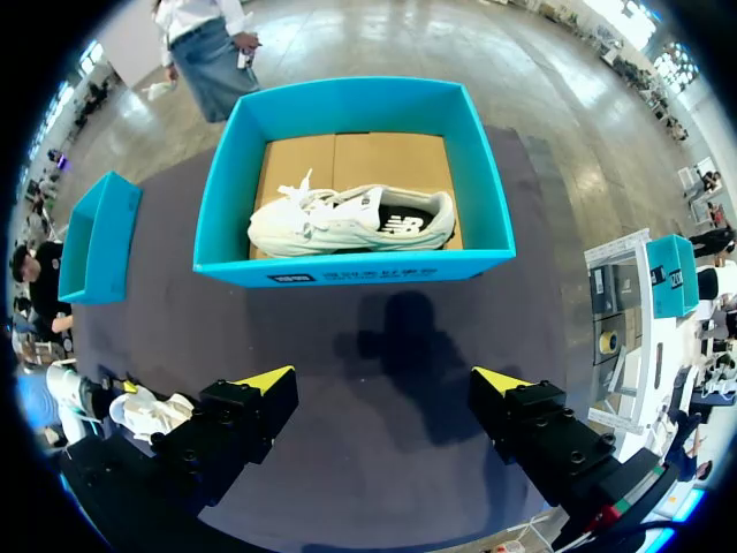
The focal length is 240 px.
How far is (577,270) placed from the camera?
0.397 metres

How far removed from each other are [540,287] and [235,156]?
564 mm

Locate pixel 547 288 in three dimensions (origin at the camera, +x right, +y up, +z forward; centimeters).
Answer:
(30.7, -1.0, 38.4)

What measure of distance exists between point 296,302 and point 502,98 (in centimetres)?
224.0

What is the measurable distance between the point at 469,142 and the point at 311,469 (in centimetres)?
59.0

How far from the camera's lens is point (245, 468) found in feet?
0.988

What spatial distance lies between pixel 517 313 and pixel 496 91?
7.083 ft

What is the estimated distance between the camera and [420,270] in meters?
0.287

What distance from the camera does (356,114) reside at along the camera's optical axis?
1.151 ft

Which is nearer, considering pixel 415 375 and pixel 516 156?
pixel 415 375

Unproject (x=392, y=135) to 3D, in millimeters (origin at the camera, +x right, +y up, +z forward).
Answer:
(14, 283, 402)

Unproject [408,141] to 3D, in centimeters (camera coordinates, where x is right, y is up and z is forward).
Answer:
(4.5, 26.9, 40.3)

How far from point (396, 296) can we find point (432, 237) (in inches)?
4.63

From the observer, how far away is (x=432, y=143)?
0.406 meters

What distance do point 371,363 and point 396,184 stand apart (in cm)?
29.3

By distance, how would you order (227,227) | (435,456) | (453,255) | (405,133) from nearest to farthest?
(453,255)
(227,227)
(435,456)
(405,133)

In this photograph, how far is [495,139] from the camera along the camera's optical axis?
16.71 inches

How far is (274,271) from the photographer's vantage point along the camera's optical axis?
24.7cm

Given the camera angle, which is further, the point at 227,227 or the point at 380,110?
the point at 380,110

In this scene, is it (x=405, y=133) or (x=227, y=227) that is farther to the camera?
(x=405, y=133)

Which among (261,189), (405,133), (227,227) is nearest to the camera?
(227,227)

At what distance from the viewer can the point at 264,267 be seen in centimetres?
22.8

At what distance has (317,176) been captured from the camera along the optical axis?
38.2 centimetres
